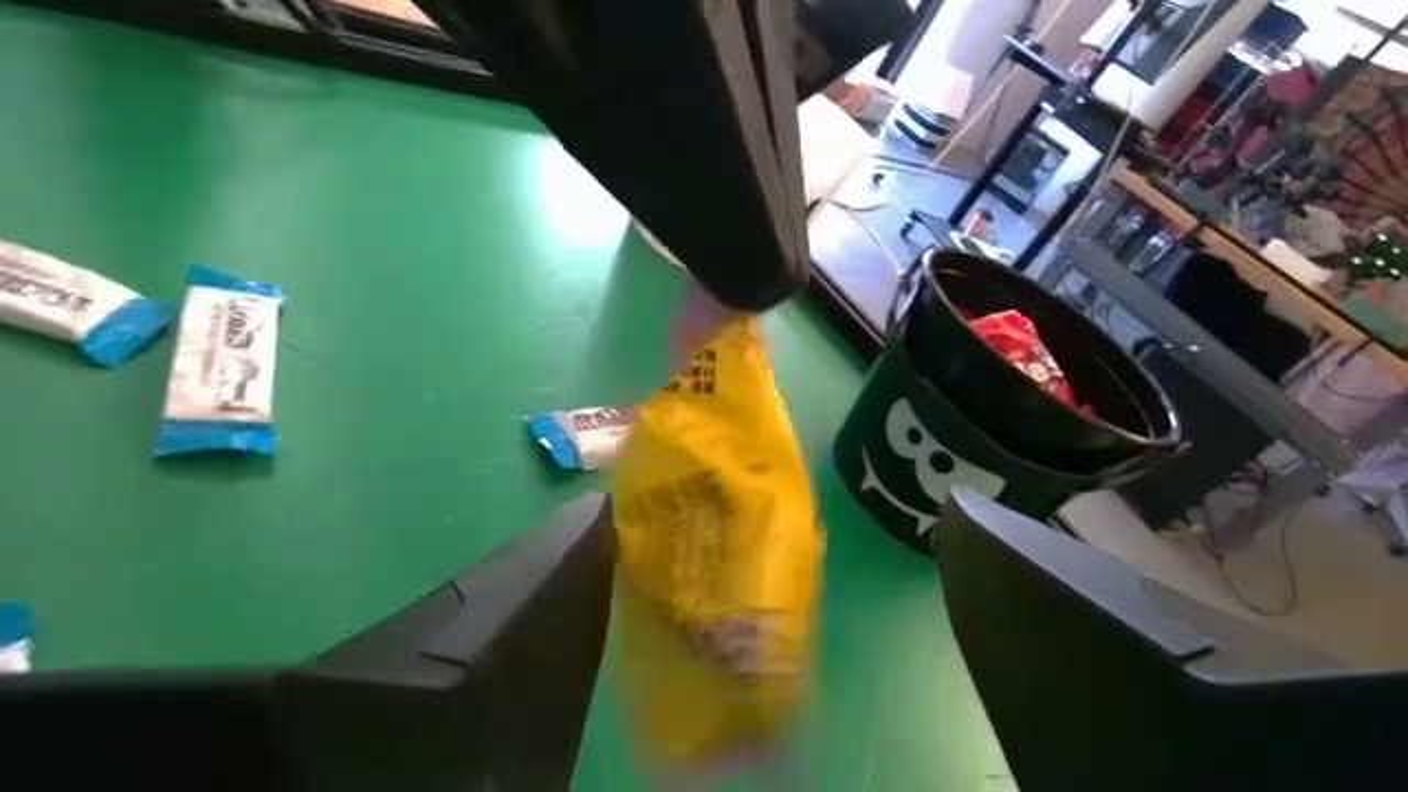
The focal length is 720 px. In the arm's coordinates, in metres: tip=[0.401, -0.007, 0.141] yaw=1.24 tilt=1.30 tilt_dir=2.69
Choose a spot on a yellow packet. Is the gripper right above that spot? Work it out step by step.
Yellow packet: pixel (711, 524)
Spot straight below the gripper: (784, 517)
Offset right in the picture ≈ -0.012 m
Offset up in the picture ≈ -0.006 m
Picture right, in the arm's axes = (cos(yaw), sin(yaw)) = (cos(1.24), sin(1.24)) = (0.325, 0.946)
Picture up, in the arm's axes = (-sin(yaw), cos(yaw)) = (-0.946, 0.325)
Move = offset right × picture right + offset up × picture up = -0.012 × (0.325, 0.946) + (-0.006) × (-0.946, 0.325) = (0.002, -0.013) m
Goal = tip + move = (0.401, -0.007) + (0.002, -0.013) = (0.403, -0.020) m
Length of the move = √(0.002² + (-0.013)²) = 0.013 m
Lined up (within 0.02 m)? 0.013 < 0.02, so yes
